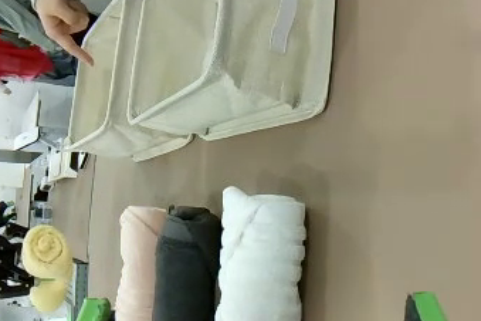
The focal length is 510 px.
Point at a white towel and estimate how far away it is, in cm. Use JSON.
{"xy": [260, 311], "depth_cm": 45.9}
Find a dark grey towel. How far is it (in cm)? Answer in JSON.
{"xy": [188, 254], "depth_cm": 61.3}
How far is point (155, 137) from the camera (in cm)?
74.8
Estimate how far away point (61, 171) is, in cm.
273.2
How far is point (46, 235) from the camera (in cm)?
78.9
